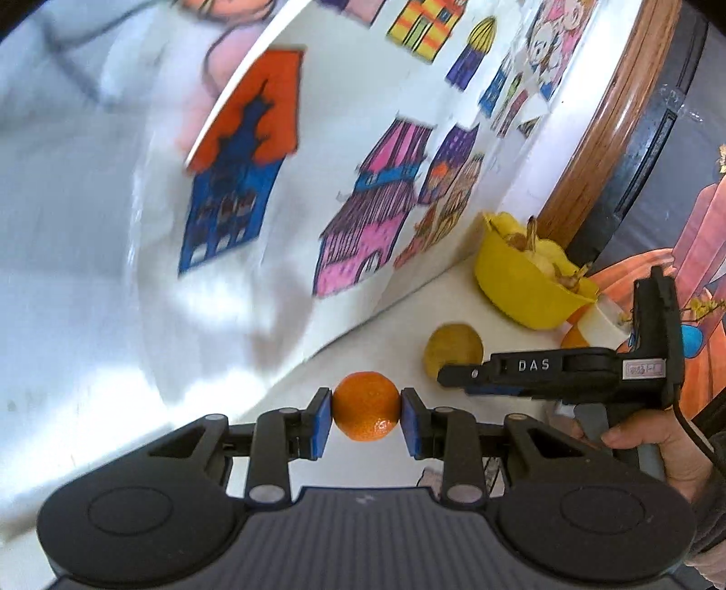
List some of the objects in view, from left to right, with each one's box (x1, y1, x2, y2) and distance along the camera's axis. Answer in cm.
yellow round fruit: [423, 323, 484, 380], 27.7 cm
yellow bowl: [475, 220, 598, 330], 39.7 cm
garlic bulb: [523, 216, 556, 280], 37.6 cm
garlic bulb: [554, 263, 593, 294], 41.4 cm

